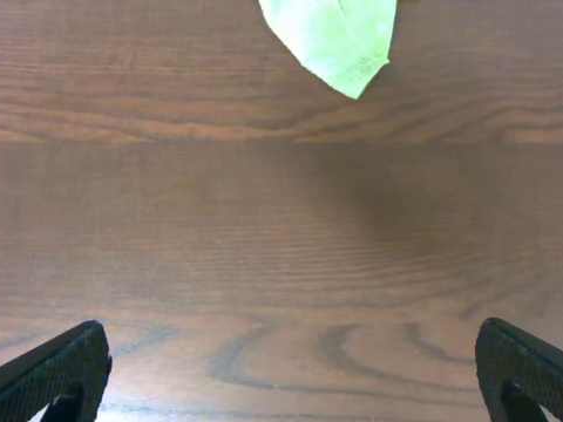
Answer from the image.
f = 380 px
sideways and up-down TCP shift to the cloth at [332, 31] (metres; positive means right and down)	(0.047, -0.077)
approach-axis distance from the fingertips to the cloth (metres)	0.375
